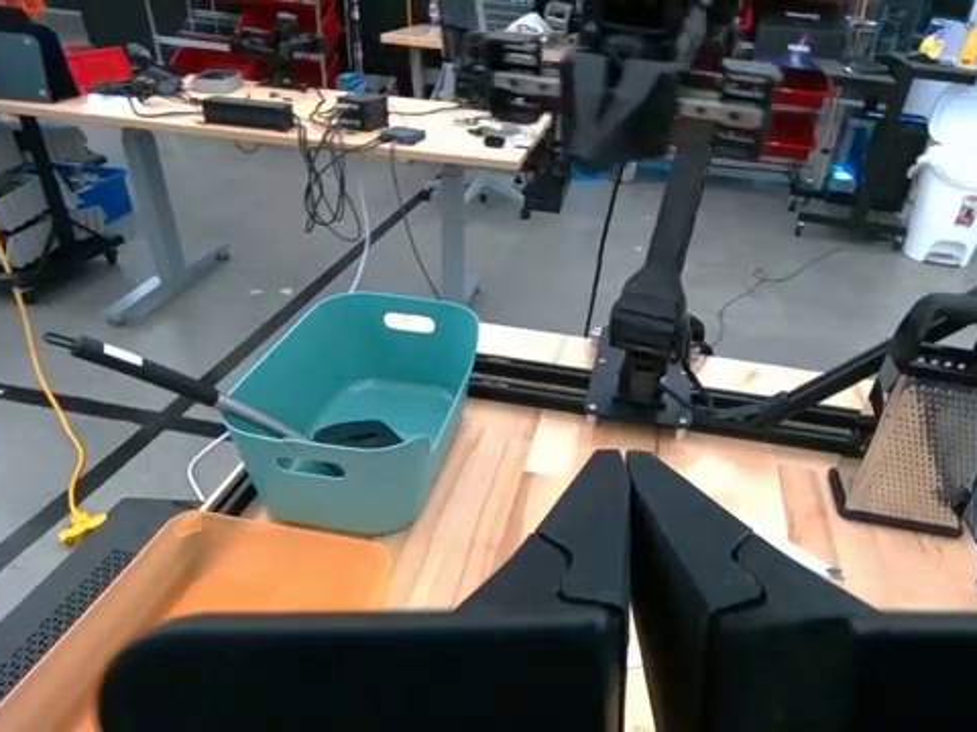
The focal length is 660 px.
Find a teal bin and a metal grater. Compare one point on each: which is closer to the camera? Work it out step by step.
Teal bin: at (371, 362), depth ~ 80.5 cm
Metal grater: at (947, 389), depth ~ 60.6 cm
Compare the depths: 60.6 < 80.5
Closer to the camera: metal grater
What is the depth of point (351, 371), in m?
0.79
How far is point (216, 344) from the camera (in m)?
2.42
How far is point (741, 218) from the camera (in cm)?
396.4
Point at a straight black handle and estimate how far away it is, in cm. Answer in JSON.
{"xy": [96, 352], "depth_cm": 47.4}
